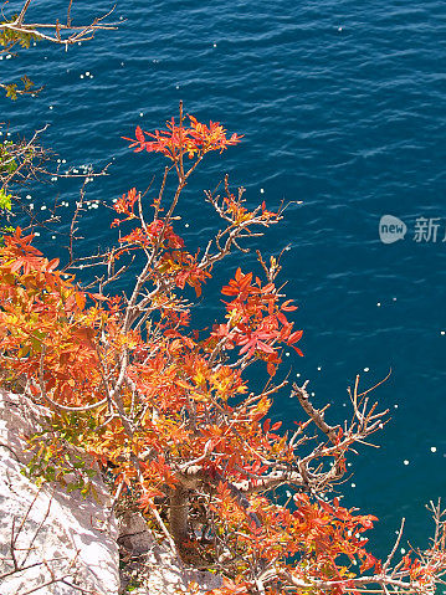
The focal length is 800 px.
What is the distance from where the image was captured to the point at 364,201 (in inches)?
1024

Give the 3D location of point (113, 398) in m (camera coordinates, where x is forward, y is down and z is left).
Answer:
(10.18, 1.25, 1.37)

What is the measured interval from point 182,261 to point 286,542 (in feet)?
13.9

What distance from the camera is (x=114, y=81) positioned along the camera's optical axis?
102 ft

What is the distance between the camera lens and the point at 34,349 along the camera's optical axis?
32.4ft

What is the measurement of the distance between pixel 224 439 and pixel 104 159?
18.6 meters

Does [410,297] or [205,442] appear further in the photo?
[410,297]

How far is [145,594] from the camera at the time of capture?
11.8 metres

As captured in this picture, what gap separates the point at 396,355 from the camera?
21673mm

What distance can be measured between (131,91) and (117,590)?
22957mm

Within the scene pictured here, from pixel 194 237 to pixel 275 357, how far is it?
14593mm

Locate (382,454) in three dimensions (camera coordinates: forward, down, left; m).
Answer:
(19.65, 3.75, -3.83)

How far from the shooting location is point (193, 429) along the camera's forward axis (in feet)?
40.8

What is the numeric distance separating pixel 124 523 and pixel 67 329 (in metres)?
4.13

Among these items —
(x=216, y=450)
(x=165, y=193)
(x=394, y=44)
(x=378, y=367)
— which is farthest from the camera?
(x=394, y=44)

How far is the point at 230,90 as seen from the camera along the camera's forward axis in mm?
30509

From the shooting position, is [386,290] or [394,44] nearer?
[386,290]

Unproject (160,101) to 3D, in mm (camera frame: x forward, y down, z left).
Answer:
(29731, -7433, 2356)

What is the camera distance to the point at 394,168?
27.1m

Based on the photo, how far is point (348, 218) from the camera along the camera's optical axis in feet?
83.9

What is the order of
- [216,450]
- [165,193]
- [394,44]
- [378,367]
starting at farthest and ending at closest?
[394,44], [165,193], [378,367], [216,450]

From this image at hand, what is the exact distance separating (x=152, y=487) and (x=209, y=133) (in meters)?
4.89

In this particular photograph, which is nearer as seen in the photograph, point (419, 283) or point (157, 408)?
point (157, 408)
